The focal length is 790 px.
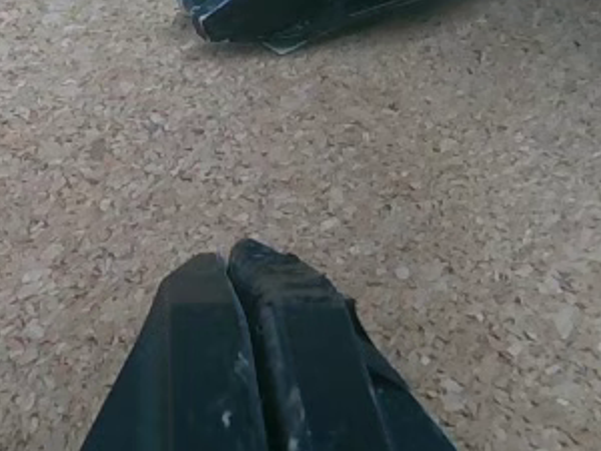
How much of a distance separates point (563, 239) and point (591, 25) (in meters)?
0.055

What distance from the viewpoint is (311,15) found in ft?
0.449

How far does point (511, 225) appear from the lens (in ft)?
0.403

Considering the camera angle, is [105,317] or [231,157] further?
[231,157]

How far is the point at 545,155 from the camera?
133 mm

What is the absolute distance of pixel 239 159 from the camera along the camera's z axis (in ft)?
0.404

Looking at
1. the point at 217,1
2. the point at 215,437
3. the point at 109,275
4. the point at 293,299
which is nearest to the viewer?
the point at 215,437

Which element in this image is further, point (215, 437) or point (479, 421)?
point (479, 421)

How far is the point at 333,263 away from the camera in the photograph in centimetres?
11.4

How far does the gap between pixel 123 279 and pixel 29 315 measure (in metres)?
0.014

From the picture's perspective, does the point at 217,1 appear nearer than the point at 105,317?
No

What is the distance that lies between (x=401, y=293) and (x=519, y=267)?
0.018 metres

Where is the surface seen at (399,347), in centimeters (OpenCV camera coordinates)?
(1.2, 1.6, 10.6)

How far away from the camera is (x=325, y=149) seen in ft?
0.418

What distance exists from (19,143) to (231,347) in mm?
64

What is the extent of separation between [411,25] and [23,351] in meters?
0.094

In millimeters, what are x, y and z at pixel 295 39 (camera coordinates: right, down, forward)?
(-1, -33, 139)

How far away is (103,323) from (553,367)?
0.058 metres

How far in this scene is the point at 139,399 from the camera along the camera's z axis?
0.068 m

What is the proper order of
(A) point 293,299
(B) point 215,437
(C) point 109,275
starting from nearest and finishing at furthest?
(B) point 215,437
(A) point 293,299
(C) point 109,275

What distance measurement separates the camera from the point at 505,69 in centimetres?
14.6

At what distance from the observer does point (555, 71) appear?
0.147 metres

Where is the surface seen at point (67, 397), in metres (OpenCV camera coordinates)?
(-0.029, 0.021, 0.094)
